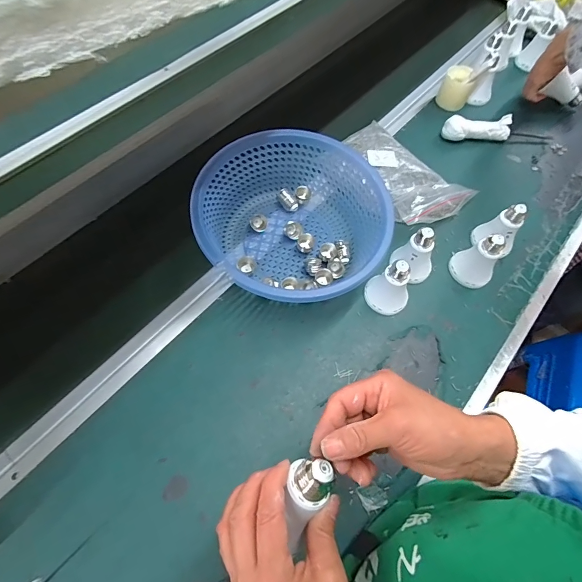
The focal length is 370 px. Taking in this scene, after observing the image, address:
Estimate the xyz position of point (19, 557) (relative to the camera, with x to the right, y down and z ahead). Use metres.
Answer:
(-0.301, 0.296, 0.407)

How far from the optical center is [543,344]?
912mm

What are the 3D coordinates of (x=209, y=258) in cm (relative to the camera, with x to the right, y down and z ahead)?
(-10.3, -4.2, 46.6)

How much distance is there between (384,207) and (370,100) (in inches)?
19.54

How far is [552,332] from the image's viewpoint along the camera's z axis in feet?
4.209

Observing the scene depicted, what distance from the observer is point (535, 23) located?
88.5 cm

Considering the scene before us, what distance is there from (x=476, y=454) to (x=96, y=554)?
1.380 ft

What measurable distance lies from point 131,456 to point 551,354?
918 millimetres

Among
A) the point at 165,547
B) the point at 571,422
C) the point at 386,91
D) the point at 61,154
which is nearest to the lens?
the point at 571,422

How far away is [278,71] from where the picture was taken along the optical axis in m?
0.758

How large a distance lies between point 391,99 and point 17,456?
96.6 cm

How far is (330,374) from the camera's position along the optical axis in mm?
507

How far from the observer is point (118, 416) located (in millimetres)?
473

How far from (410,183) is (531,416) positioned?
46.9 centimetres

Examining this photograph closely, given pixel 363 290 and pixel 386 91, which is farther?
pixel 386 91

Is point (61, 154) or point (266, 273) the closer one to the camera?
point (266, 273)

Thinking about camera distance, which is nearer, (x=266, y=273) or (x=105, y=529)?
(x=105, y=529)

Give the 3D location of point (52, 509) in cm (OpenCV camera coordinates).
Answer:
(-27.8, 25.5, 42.9)

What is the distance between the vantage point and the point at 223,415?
481mm

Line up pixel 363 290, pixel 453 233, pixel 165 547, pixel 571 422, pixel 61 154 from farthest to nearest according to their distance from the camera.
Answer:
1. pixel 61 154
2. pixel 453 233
3. pixel 363 290
4. pixel 165 547
5. pixel 571 422

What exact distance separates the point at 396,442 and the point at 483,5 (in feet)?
4.318

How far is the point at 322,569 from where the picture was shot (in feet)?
0.764

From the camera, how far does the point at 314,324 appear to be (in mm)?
541
